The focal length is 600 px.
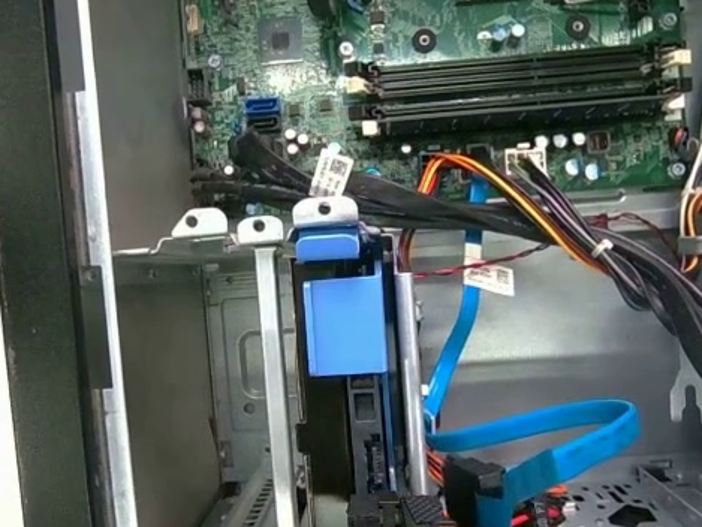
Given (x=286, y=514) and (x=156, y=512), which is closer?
(x=286, y=514)

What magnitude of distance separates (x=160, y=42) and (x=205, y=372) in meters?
0.160

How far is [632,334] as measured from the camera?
312mm

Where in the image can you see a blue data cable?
(551, 430)

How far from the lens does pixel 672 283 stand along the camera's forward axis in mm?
224

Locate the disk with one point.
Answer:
(343, 324)

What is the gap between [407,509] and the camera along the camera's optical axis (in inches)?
5.76

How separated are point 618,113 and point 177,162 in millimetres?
210

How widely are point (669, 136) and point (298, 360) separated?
23.1 cm

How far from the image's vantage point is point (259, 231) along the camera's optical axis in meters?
0.163

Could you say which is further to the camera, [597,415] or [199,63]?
[199,63]

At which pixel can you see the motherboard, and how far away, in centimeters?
(475,80), 29.3 centimeters

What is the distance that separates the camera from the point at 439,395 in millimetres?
244

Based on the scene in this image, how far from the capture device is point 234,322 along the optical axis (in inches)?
12.51

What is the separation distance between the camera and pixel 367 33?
303 mm

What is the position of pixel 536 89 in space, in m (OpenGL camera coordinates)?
(0.091, 0.085, -0.295)

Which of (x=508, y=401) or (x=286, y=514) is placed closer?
(x=286, y=514)

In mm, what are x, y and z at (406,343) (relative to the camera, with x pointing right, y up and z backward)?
(16, -23, -171)

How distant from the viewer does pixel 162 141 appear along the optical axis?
0.254 metres

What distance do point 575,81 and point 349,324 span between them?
20.0 cm
